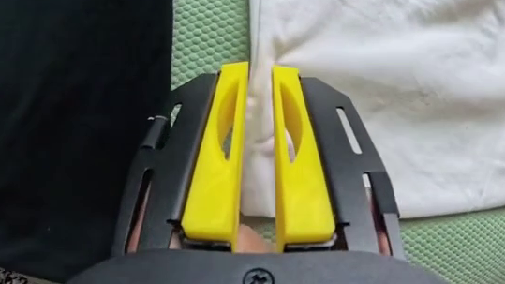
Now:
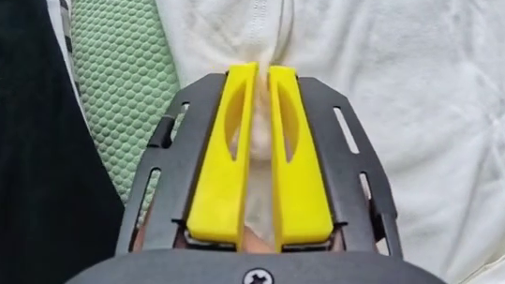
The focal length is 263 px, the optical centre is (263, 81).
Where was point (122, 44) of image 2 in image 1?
[217, 23]
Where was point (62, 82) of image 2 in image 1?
[165, 42]
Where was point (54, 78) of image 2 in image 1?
[160, 35]
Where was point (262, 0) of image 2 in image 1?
[344, 40]
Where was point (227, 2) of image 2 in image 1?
[316, 28]
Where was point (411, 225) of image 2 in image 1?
hidden
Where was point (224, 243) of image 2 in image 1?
on the gripper
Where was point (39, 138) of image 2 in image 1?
[123, 77]
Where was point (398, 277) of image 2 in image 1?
on the gripper
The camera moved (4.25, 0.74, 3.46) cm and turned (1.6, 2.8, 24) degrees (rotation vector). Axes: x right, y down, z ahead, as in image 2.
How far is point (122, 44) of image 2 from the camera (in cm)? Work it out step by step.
Same point in image 1: (217, 23)
Lens distortion: too large to triangulate
Depth by eye ≈ 18.4 cm
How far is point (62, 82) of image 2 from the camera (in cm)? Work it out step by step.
Same point in image 1: (165, 42)
Lens distortion: too large to triangulate
Depth by eye ≈ 13.1 cm
